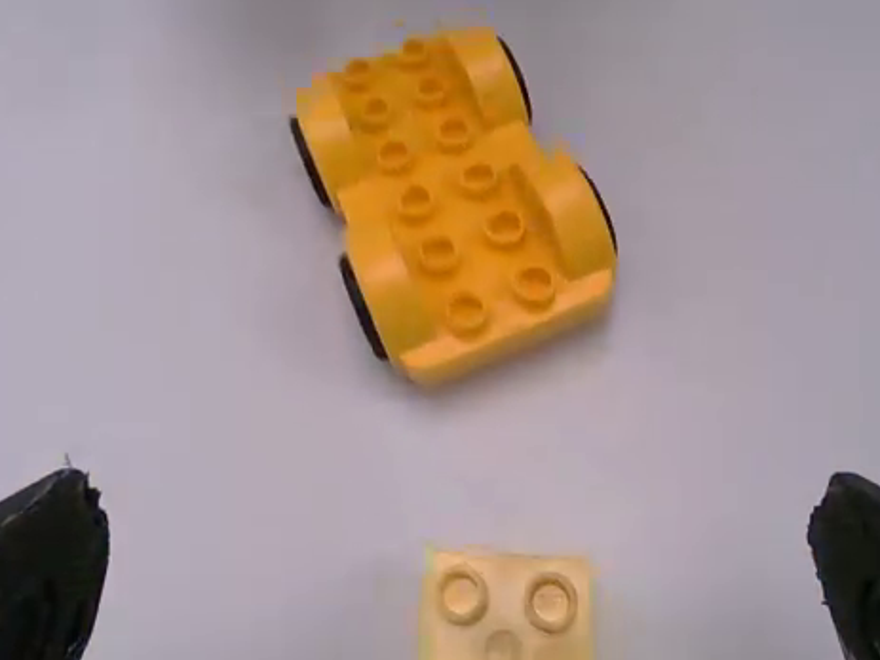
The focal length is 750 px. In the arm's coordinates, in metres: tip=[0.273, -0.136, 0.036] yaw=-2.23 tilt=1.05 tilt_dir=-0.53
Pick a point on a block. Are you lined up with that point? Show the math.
Block: pixel (506, 621)
Going straight down, the gripper lands at: (515, 581)
Gap right in the picture ~ -0.002 m
Gap up in the picture ~ -0.007 m
Picture right, in the arm's axes = (cos(yaw), sin(yaw)) = (cos(-2.23), sin(-2.23)) = (-0.612, -0.790)
Picture up, in the arm's axes = (-sin(yaw), cos(yaw)) = (0.790, -0.612)
Move = gap right * picture right + gap up * picture up = -0.002 * (-0.612, -0.790) + (-0.007) * (0.790, -0.612) = (-0.004, 0.006) m
New position = tip + move = (0.273, -0.136) + (-0.004, 0.006) = (0.269, -0.130) m
Length of the move = sqrt((-0.004)**2 + 0.006**2) = 0.007 m
Lined up (within 0.02 m)? 0.007 < 0.02, so yes
